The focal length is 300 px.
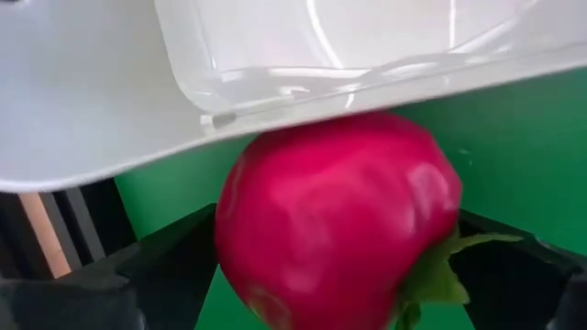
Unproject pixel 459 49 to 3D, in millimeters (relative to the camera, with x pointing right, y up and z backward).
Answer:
(59, 43, -106)

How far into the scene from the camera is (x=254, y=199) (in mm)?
75

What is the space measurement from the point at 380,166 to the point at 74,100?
0.073 m

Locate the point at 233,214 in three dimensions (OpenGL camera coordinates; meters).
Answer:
(-0.017, -0.012, -0.079)

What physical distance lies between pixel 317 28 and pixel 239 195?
0.071 metres

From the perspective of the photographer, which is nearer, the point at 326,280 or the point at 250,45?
the point at 326,280

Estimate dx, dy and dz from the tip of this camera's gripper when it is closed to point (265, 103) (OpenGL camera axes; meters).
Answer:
(-0.022, 0.045, -0.008)

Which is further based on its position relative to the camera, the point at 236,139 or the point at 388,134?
the point at 236,139

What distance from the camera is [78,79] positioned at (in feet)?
0.237

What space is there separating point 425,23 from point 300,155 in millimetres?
74

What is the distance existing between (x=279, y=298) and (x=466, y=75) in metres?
0.096

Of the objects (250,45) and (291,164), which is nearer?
(291,164)

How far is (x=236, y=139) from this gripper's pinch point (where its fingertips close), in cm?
4.9

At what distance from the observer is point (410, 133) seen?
78mm

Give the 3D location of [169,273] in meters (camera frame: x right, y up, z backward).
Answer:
(-0.030, -0.025, -0.070)

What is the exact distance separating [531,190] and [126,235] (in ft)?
0.564

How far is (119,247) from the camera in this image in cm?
13.0

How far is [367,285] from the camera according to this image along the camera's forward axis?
0.073m

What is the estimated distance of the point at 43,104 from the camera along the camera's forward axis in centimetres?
6.2

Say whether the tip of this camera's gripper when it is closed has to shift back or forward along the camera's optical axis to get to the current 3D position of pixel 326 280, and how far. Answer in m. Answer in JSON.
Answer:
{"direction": "back", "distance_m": 0.038}

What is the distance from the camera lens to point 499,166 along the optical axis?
11.5 centimetres

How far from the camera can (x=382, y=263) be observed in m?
0.072

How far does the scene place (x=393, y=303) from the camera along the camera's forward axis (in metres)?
0.080

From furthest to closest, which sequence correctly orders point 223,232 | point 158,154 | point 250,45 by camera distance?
point 250,45, point 223,232, point 158,154

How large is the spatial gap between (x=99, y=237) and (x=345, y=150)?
0.111 m

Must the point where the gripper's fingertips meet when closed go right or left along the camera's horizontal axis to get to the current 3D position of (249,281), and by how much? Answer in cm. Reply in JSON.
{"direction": "left", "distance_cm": 2.2}

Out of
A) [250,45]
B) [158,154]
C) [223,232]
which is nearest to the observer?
[158,154]
